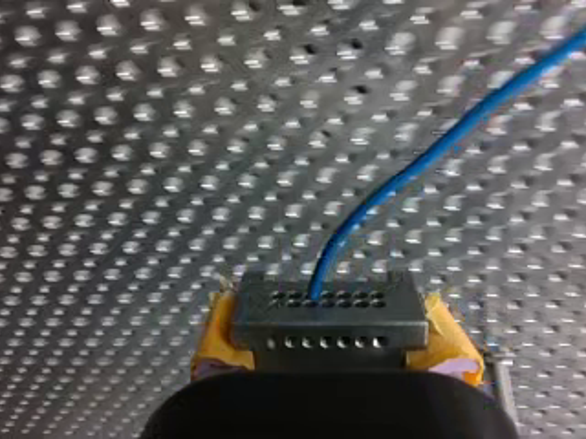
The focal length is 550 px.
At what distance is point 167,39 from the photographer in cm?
24.2

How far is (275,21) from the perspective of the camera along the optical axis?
23.0 centimetres

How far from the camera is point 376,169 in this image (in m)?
0.266

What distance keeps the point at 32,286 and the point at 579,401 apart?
353 millimetres

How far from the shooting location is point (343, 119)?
0.251m

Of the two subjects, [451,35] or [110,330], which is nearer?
[451,35]

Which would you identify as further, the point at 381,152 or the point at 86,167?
the point at 86,167

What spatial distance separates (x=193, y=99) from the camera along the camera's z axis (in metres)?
0.257

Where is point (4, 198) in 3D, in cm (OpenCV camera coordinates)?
(-15.8, -1.1, 31.1)

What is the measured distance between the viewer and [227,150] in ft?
0.889

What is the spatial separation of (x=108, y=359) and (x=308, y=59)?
0.267 m

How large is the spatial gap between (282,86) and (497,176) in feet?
0.353

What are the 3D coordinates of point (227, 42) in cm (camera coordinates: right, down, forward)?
(-2.7, -7.5, 23.8)

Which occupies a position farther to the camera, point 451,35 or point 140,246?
point 140,246

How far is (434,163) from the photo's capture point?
257mm

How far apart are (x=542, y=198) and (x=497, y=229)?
2.7cm

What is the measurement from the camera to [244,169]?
276 mm

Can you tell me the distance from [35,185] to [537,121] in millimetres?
254

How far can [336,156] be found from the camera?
0.864 ft

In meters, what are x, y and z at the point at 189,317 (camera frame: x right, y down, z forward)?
(-0.065, 0.062, 0.350)

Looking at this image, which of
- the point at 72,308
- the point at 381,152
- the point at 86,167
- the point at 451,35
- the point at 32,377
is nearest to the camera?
the point at 451,35

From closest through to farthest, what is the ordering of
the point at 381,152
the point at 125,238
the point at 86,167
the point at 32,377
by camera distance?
1. the point at 381,152
2. the point at 86,167
3. the point at 125,238
4. the point at 32,377
